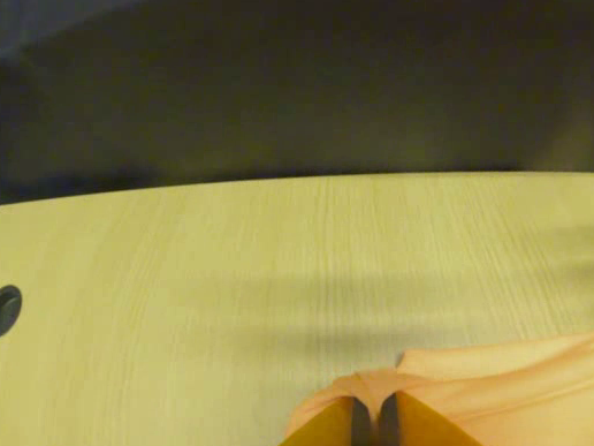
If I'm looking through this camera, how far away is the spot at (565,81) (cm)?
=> About 20.4 cm
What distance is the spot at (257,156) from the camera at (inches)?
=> About 12.0 in
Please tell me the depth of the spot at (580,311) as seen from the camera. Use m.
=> About 0.188 m
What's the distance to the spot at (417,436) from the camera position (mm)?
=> About 95 mm
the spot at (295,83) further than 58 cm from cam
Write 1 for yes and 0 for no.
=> 0
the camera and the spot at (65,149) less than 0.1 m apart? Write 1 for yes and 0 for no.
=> 0
